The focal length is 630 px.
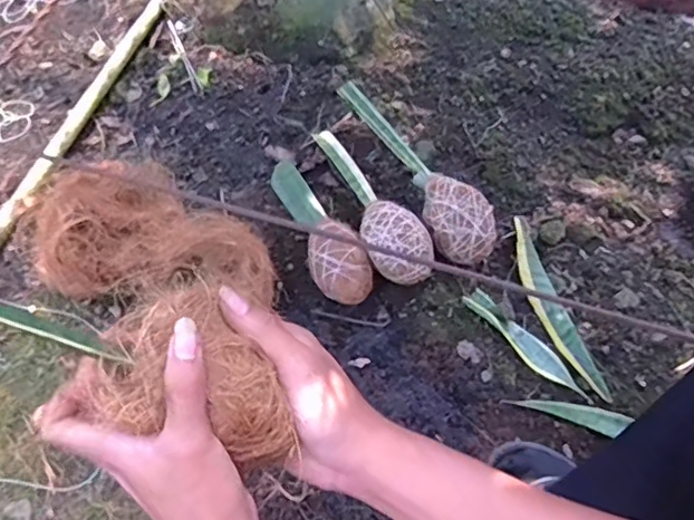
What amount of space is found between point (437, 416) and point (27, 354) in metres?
0.468

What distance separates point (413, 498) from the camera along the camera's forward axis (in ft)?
1.102

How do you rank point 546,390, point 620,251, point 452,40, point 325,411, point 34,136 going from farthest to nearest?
point 452,40 → point 34,136 → point 620,251 → point 546,390 → point 325,411

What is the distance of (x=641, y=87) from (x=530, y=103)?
169 mm

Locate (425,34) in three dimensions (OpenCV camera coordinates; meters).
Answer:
(0.127, -0.364, 1.017)

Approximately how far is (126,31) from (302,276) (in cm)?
52.8

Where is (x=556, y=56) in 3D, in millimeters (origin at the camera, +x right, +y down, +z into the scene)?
(328, -320, 990)

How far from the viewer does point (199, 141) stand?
2.969ft

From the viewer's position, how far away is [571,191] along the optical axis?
0.857m

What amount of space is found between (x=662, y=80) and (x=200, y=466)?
0.929 m

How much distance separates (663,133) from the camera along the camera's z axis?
91.1 cm

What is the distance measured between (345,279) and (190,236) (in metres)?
0.180

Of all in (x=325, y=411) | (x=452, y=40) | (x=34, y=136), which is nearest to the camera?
(x=325, y=411)

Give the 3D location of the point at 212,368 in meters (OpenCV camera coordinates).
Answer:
(-0.068, 0.055, 0.321)

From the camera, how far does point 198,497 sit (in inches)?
12.19

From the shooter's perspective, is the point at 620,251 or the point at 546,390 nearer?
the point at 546,390

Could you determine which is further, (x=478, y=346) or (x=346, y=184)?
(x=346, y=184)

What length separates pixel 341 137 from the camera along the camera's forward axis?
35.64 inches

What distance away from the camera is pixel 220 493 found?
31.6cm

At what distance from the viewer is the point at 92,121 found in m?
0.906

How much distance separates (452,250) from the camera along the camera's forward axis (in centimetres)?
75.5

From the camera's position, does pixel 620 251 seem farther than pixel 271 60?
No

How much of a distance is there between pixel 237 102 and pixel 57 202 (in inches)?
13.72
